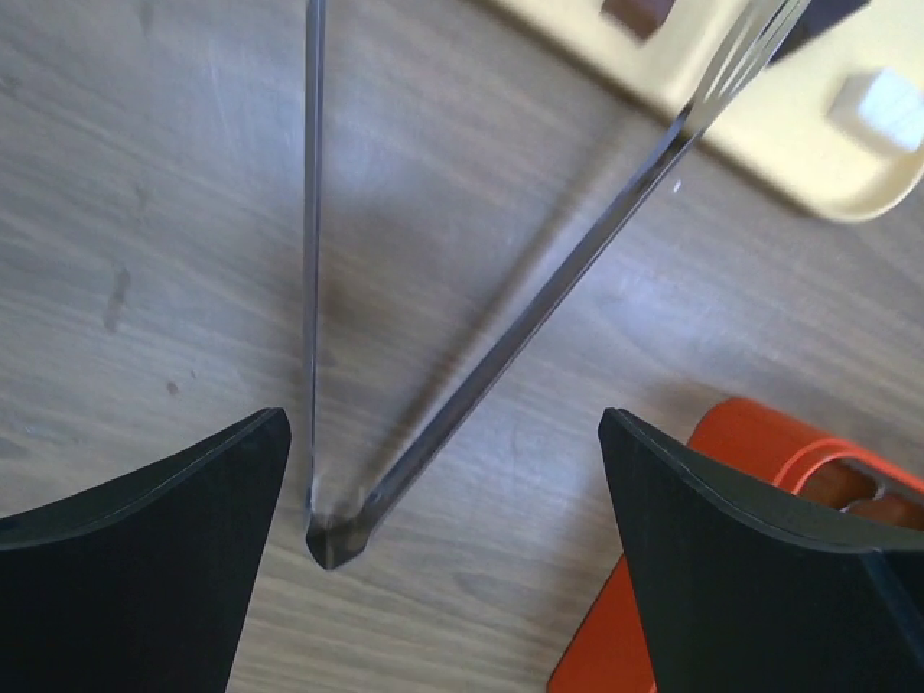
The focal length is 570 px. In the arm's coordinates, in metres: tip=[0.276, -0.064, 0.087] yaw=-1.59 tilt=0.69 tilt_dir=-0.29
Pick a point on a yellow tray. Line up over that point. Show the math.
Yellow tray: at (774, 130)
Where the gripper would land: (407, 360)
Error right in the picture ≈ 0.150 m
Error up in the picture ≈ 0.089 m
Picture right, in the arm's axes = (cos(yaw), sin(yaw)) = (cos(-1.59), sin(-1.59)) = (-0.019, -1.000)
Picture up, in the arm's axes = (-sin(yaw), cos(yaw)) = (1.000, -0.019)
Move = error right × picture right + error up × picture up = 0.150 × (-0.019, -1.000) + 0.089 × (1.000, -0.019) = (0.086, -0.152) m
Goal = tip + move = (0.276, -0.064) + (0.086, -0.152) = (0.362, -0.216) m
Distance to move = √(0.086² + (-0.152)²) = 0.175 m
Lined up to begin with (within 0.02 m)? 0.175 ≥ 0.02, so no
